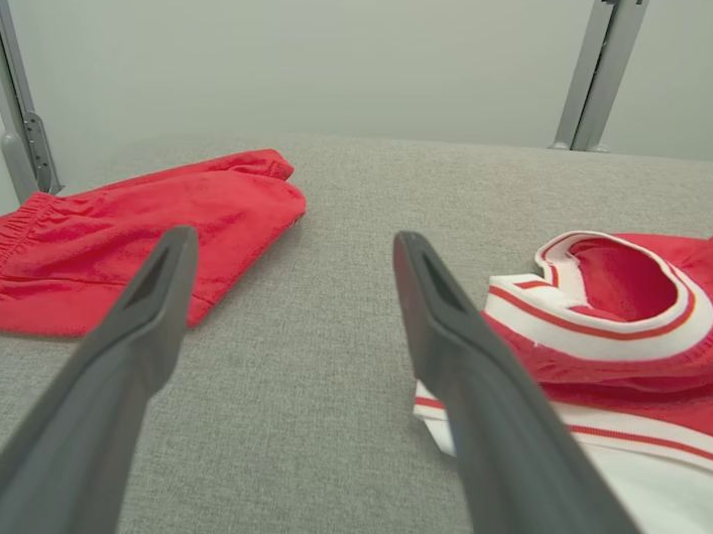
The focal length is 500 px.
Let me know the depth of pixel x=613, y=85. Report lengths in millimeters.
About 832 millimeters.
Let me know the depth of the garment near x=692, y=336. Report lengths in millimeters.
About 228 millimeters.
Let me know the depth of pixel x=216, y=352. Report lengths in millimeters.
About 259 millimeters.
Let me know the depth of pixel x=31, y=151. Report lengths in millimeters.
About 860 millimeters.
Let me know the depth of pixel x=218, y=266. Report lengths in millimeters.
About 279 millimeters.
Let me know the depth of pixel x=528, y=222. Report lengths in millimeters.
About 380 millimeters.
